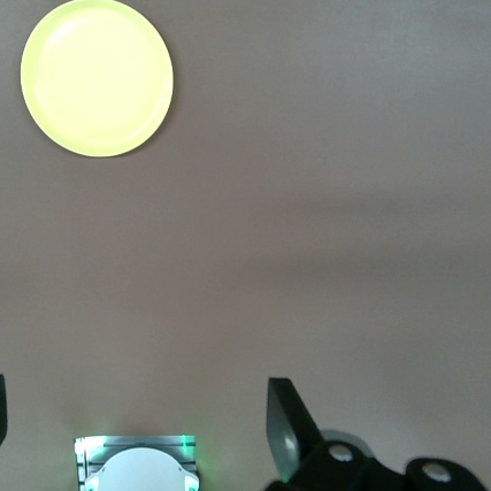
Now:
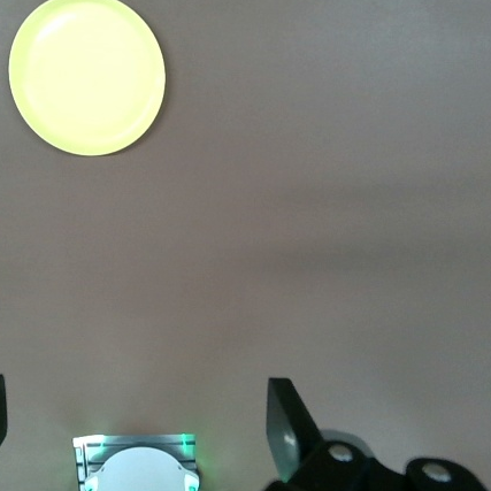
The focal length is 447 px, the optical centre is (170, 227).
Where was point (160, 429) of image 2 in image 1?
[161, 430]
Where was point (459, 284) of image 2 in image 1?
[458, 289]
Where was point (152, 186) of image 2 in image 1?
[158, 188]
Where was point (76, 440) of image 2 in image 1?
[77, 441]
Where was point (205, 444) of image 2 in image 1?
[205, 445]
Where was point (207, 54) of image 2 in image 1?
[214, 60]
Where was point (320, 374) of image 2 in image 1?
[320, 377]
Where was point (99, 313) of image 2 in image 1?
[103, 313]
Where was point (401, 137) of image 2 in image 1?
[403, 143]
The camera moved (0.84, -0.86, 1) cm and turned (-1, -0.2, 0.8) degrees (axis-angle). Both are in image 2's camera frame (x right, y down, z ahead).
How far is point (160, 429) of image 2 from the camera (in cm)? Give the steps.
In image 1: (161, 430)
Lens distortion: small
Without the rotation = (161, 430) rotated by (1, 0.2, -0.8) degrees = (165, 421)
Shift in y = 421 - 429 = -8 px, too small to triangulate
Depth ~ 71.1 cm
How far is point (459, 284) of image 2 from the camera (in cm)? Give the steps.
In image 1: (458, 289)
Lens distortion: small
Without the rotation = (458, 289) rotated by (1, 0.2, -0.8) degrees = (460, 277)
Shift in y = 277 - 284 = -7 px, too small to triangulate
Depth ~ 64.0 cm
